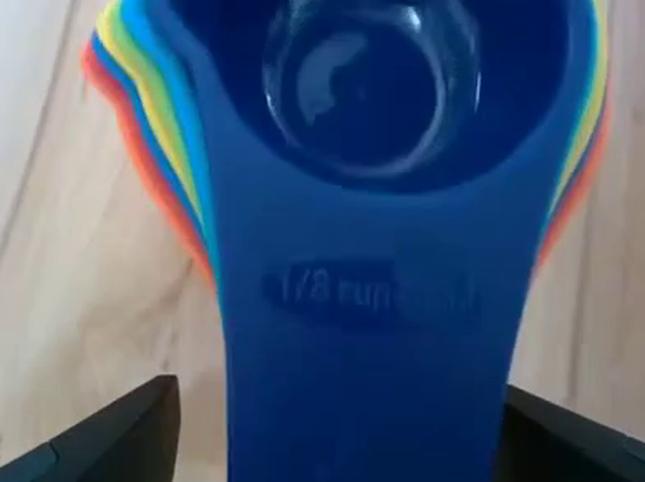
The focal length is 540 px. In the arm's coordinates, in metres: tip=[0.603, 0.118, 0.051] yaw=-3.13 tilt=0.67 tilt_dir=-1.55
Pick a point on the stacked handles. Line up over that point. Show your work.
Stacked handles: at (354, 413)
Spot straight below the gripper: (316, 398)
Gap right in the picture ≈ 0.003 m
Gap up in the picture ≈ -0.007 m
Picture right, in the arm's axes = (cos(yaw), sin(yaw)) = (cos(-3.13), sin(-3.13)) = (-1.000, -0.012)
Picture up, in the arm's axes = (-sin(yaw), cos(yaw)) = (0.012, -1.000)
Move = gap right · picture right + gap up · picture up = 0.003 · (-1.000, -0.012) + (-0.007) · (0.012, -1.000) = (-0.003, 0.007) m
New position = tip + move = (0.603, 0.118) + (-0.003, 0.007) = (0.600, 0.125) m
Distance to move = √((-0.003)² + 0.007²) = 0.008 m
Lined up already (within 0.02 m)? 0.008 < 0.02, so yes
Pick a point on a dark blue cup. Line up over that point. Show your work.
Dark blue cup: at (354, 100)
Spot straight below the gripper: (316, 398)
Gap right in the picture ≈ 0.004 m
Gap up in the picture ≈ 0.038 m
Picture right, in the arm's axes = (cos(yaw), sin(yaw)) = (cos(-3.13), sin(-3.13)) = (-1.000, -0.012)
Picture up, in the arm's axes = (-sin(yaw), cos(yaw)) = (0.012, -1.000)
Move = gap right · picture right + gap up · picture up = 0.004 · (-1.000, -0.012) + 0.038 · (0.012, -1.000) = (-0.004, -0.038) m
New position = tip + move = (0.603, 0.118) + (-0.004, -0.038) = (0.599, 0.080) m
Distance to move = √((-0.004)² + (-0.038)²) = 0.038 m
Lined up already (within 0.02 m)? 0.038 ≥ 0.02, so no
